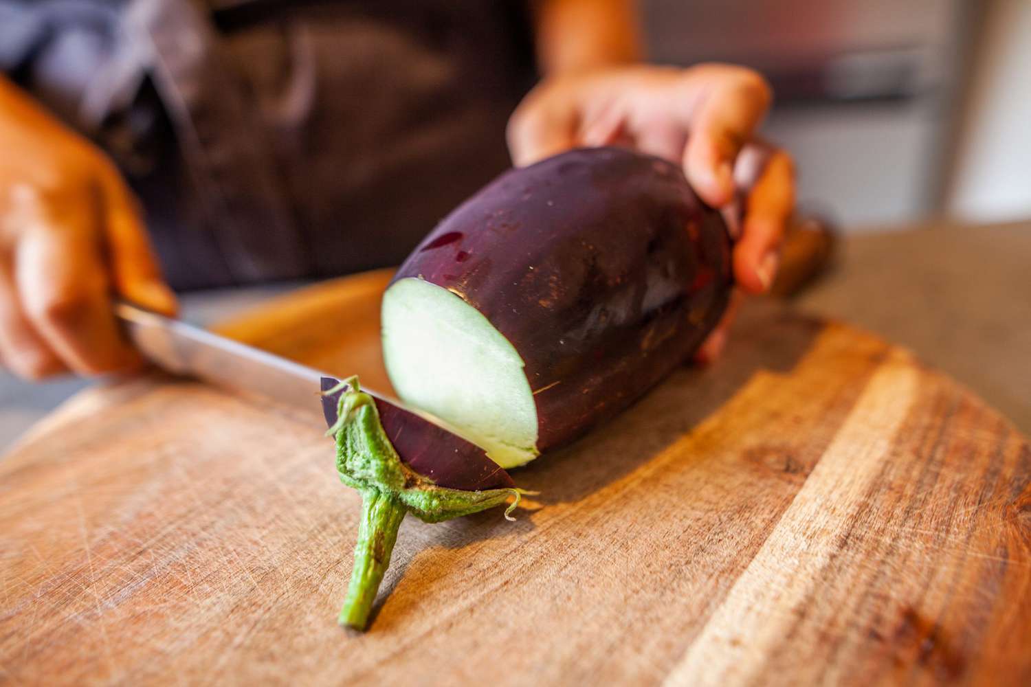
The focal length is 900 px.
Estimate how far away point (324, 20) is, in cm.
45.9
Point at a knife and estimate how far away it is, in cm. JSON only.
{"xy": [306, 394], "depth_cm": 33.0}
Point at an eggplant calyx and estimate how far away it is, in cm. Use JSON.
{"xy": [389, 497], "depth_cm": 27.4}
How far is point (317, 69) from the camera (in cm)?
46.4
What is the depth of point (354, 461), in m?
0.274
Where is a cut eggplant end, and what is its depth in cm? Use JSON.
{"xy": [459, 369], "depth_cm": 29.1}
